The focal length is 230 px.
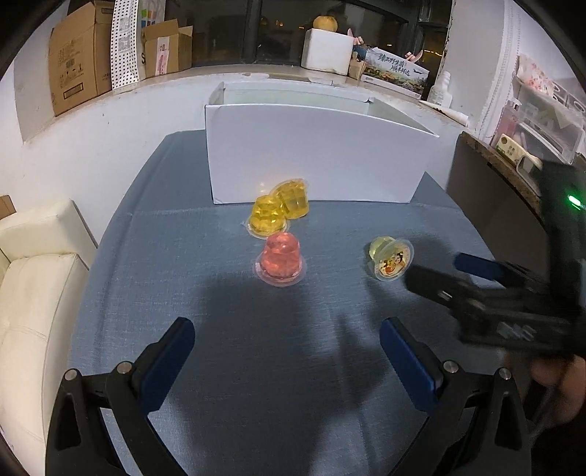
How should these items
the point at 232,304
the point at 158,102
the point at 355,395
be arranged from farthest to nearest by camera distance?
1. the point at 158,102
2. the point at 232,304
3. the point at 355,395

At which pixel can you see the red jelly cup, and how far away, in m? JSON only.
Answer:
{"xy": [280, 259], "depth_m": 0.186}

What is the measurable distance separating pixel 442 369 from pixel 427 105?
0.87 m

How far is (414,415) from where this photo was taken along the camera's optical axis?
12.6cm

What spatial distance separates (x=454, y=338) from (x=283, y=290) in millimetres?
185

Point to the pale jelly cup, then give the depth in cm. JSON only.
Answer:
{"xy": [390, 258], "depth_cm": 19.9}

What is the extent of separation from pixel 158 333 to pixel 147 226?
13.2cm

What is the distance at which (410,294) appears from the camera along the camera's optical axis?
0.666 feet

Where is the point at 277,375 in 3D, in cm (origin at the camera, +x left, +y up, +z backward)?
(0.9, -8.8, -14.6)

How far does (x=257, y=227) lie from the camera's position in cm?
22.8

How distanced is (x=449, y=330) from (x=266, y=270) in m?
0.20

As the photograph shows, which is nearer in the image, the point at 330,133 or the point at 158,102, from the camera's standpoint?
the point at 330,133

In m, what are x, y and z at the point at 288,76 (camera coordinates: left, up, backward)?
(0.001, 0.375, -0.369)

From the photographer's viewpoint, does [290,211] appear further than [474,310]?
Yes

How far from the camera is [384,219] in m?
0.28

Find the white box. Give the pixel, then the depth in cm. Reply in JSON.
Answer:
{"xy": [315, 157], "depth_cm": 22.9}

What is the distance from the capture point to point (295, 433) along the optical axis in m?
0.12

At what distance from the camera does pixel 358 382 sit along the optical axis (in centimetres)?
14.6

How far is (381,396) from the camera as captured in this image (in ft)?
0.45

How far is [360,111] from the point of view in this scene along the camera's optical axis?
1.202ft

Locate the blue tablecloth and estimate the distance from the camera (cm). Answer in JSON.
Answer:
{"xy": [183, 293], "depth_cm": 17.7}
